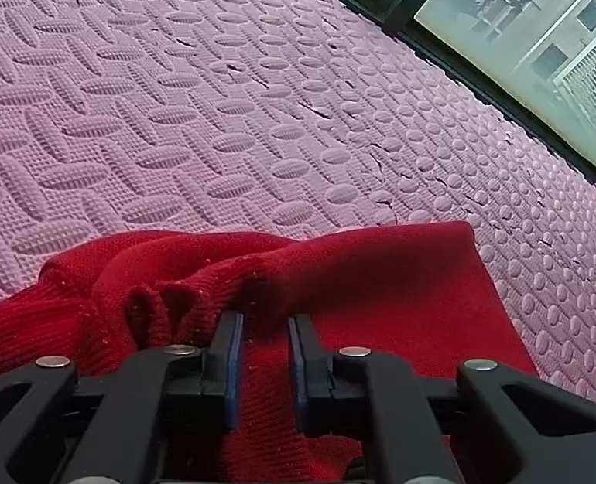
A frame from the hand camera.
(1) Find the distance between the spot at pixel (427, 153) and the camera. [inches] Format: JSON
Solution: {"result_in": 19.0}
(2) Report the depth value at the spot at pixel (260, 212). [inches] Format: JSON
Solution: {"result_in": 11.5}
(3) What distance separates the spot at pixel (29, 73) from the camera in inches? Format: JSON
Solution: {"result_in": 9.8}
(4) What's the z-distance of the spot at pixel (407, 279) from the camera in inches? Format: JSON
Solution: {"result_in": 8.5}
